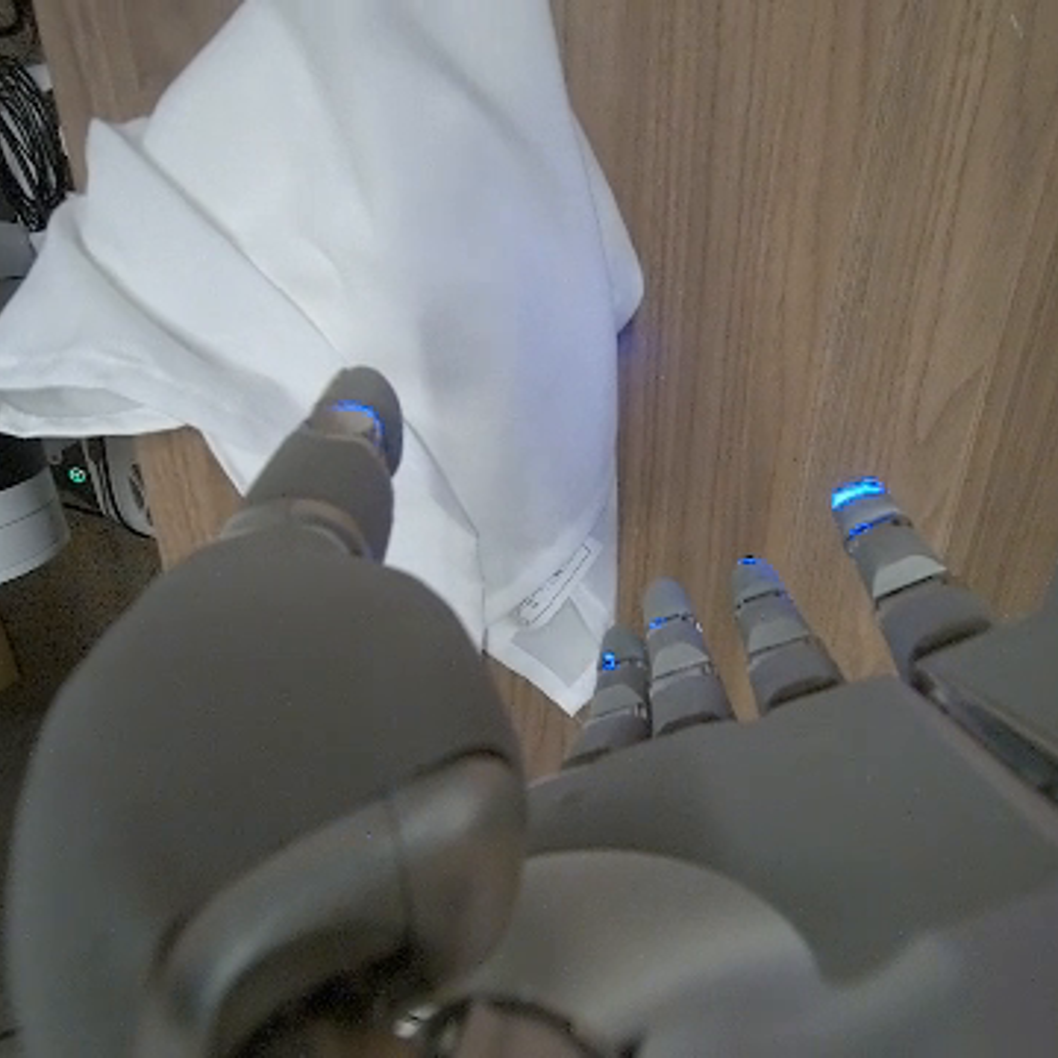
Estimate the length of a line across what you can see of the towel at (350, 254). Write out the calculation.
True size: about 19.8 cm
Edges: (92, 127), (616, 385)
Size in pixels = sqrt((616 - 92)^2 + (385 - 127)^2) = 584 px
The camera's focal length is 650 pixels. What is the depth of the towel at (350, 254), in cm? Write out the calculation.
Distance = focal length * true size / size in pixels = 650 * 19.8 / 584 = 22.0 cm
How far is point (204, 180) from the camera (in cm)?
22.3
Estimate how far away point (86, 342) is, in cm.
21.7
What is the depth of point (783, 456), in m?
0.314
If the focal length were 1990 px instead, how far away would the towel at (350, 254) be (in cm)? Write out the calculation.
Distance = focal length * true size / size in pixels = 1990 * 19.8 / 584 = 67.5 cm
